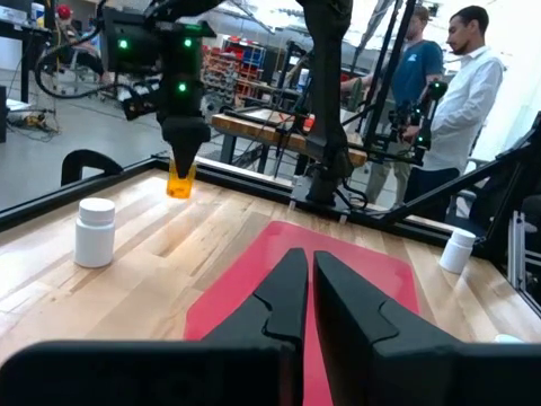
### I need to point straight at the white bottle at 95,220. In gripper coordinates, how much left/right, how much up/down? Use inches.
8.3 in to the left; 3.6 in down

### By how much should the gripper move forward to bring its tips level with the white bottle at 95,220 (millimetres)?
about 265 mm

